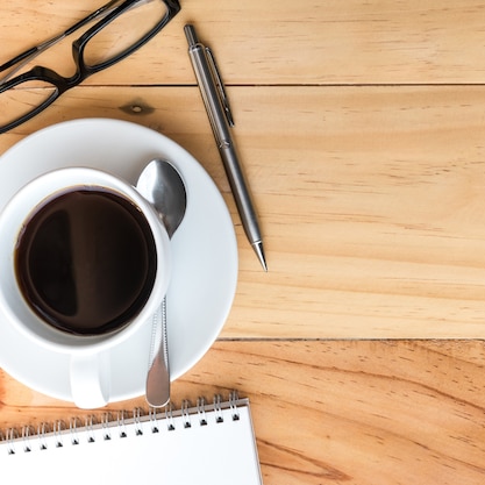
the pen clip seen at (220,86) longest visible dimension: 45 millimetres.
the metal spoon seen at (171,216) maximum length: 128 millimetres.
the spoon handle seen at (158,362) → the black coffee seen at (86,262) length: 64 millimetres.
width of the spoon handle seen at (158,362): 10 millimetres.
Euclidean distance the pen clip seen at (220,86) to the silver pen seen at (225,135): 28 millimetres.
